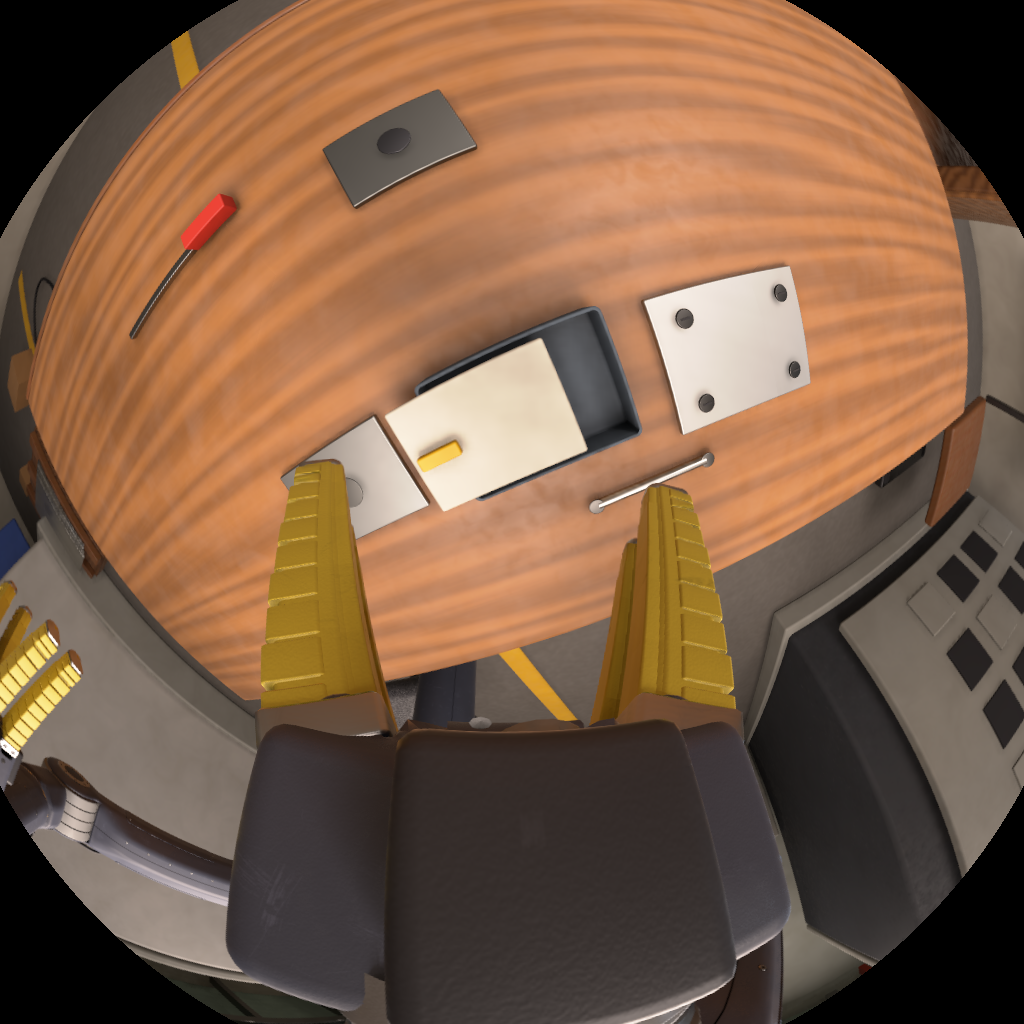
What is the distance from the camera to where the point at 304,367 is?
0.839ft

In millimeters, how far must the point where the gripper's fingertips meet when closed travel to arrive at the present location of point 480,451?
128

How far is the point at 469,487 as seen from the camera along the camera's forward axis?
0.920 ft

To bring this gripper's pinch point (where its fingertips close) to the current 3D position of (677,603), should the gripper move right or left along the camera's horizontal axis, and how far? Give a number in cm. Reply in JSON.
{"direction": "right", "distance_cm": 5.0}

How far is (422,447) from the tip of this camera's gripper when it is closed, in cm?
13.9

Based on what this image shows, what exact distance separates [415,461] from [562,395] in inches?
4.87

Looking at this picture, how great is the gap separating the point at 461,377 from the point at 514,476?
3.47 inches

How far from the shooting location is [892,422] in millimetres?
285

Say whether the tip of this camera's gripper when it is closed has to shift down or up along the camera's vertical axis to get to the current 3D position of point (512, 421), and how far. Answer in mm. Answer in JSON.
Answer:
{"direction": "up", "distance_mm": 67}

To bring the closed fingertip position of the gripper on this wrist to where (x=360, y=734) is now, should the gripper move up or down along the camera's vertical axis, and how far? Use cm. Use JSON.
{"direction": "down", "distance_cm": 3.6}

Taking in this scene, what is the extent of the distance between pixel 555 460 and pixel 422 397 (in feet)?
0.369

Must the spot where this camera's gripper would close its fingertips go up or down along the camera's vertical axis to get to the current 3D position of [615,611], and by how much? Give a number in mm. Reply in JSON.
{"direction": "down", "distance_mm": 37}

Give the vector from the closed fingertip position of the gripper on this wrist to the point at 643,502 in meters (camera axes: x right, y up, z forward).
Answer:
(0.062, 0.004, -0.008)

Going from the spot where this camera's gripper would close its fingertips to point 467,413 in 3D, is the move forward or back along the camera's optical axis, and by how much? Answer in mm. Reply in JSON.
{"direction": "forward", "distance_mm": 102}

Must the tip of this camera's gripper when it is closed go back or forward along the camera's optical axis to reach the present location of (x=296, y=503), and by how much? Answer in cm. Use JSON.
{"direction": "back", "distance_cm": 5.0}

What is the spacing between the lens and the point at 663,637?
0.073 m

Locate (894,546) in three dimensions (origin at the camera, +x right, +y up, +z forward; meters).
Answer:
(2.825, -0.255, 1.454)

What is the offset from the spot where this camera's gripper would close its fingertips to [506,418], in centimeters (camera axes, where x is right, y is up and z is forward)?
(0.3, 6.9, 10.6)

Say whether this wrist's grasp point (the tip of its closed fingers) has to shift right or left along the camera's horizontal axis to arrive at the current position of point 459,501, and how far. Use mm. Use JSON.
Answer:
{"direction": "left", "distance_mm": 36}

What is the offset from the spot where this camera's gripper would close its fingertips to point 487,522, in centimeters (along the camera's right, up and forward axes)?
(-1.7, -1.0, 19.8)
